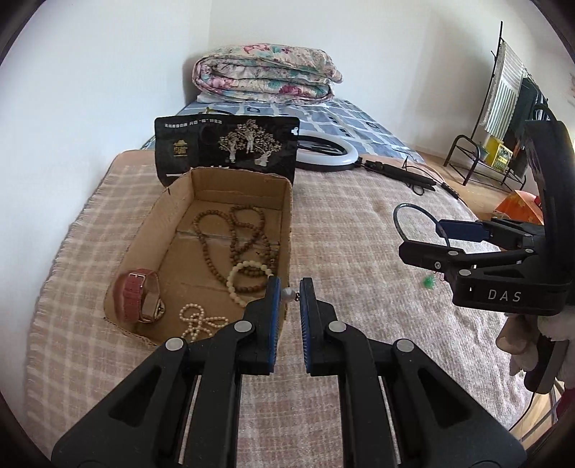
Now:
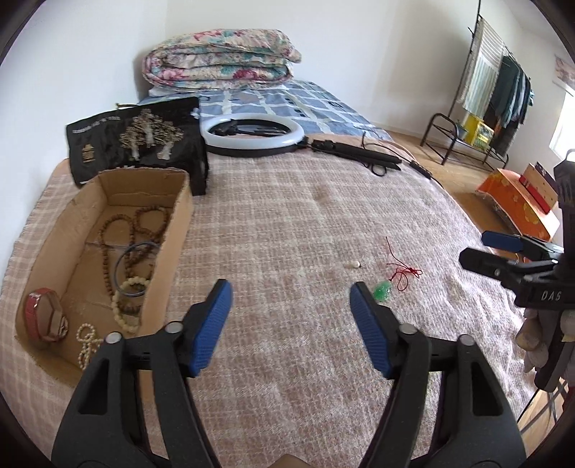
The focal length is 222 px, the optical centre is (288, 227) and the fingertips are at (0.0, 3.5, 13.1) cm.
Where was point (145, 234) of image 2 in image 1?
[246, 228]
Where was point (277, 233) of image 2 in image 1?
[354, 235]
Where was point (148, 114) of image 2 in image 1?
[252, 124]
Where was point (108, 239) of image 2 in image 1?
[204, 229]
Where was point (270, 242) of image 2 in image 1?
[351, 241]
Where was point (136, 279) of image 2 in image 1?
[251, 263]
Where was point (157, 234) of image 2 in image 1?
[260, 229]
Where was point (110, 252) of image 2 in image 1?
[208, 241]
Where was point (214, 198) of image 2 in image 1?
[298, 204]
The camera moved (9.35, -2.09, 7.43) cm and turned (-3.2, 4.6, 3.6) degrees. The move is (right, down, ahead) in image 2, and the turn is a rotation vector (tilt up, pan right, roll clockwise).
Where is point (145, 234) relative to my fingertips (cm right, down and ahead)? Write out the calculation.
In image 1: (246, 228)
Lens distortion: too large to triangulate
Depth ≈ 24.0 cm
Right of the camera ≈ -18.2 cm
Down from the camera ≈ 0.9 cm
From the fingertips = (right, down, depth) - fingertips = (-18.2, 0.9, 24.0) - (0.0, 3.5, 13.1) = (-18.2, -2.6, 10.9) cm
If I closed now, would that point be between the fingertips? no
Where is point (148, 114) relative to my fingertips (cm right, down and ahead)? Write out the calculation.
In image 1: (252, 124)
Lens distortion: too large to triangulate
Depth ≈ 21.7 cm
Right of the camera ≈ -18.1 cm
Down from the camera ≈ -14.6 cm
From the fingertips = (right, down, depth) - fingertips = (-18.1, -14.6, 21.7) - (0.0, 3.5, 13.1) = (-18.1, -18.1, 8.6) cm
If I closed now, would that point be between the fingertips? no
